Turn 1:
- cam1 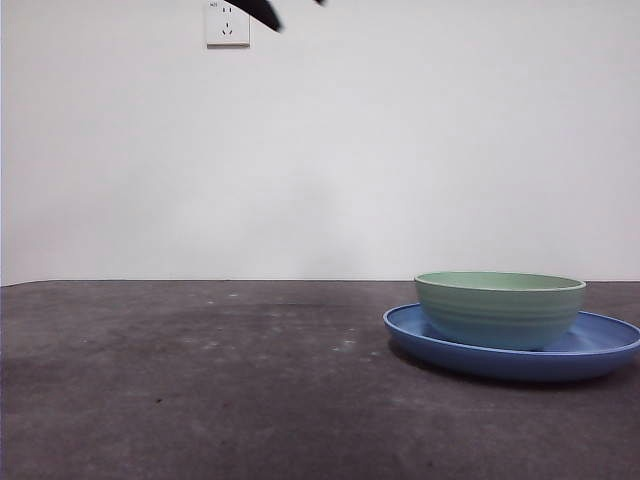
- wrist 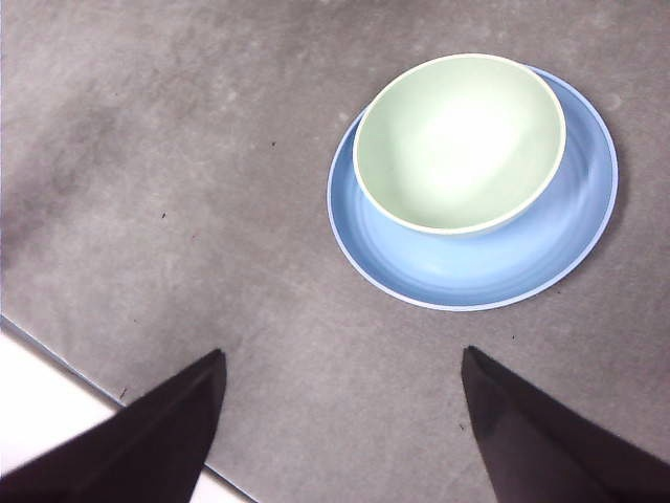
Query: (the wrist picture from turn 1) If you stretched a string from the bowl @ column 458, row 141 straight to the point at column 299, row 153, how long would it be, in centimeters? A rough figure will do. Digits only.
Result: 14
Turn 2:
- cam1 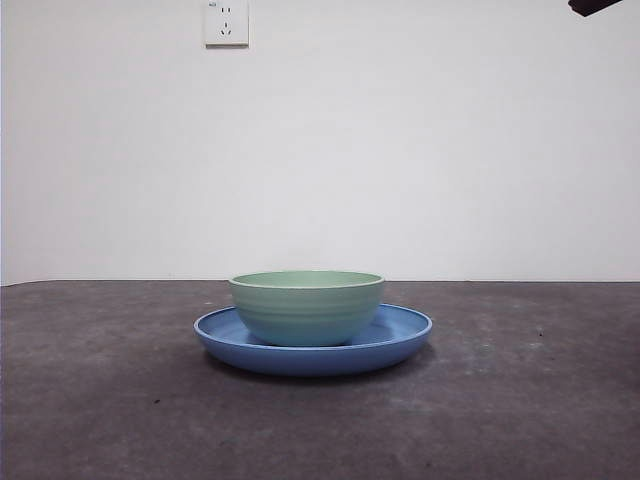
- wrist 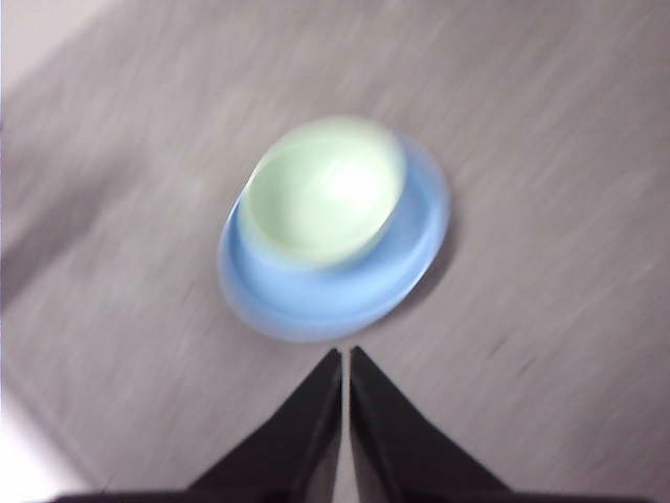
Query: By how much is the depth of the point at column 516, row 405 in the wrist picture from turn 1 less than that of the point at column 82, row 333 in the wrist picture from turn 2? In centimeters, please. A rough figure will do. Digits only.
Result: 35
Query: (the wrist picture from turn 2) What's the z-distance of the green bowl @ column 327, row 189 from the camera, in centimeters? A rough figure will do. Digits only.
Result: 46
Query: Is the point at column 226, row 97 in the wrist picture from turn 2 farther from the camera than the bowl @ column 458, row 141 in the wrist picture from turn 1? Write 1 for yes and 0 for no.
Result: 1
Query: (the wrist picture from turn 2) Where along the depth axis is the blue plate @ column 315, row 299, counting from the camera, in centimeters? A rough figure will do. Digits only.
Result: 41
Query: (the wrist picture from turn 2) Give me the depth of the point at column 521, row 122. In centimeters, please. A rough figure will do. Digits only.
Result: 47
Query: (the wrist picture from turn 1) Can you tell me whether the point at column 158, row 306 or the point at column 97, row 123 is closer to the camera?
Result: point at column 158, row 306
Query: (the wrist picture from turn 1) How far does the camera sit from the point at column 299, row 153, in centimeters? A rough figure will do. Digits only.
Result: 42
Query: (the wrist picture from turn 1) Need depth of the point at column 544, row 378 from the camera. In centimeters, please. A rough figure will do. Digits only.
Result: 30
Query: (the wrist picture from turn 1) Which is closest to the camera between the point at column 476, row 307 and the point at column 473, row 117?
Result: point at column 476, row 307
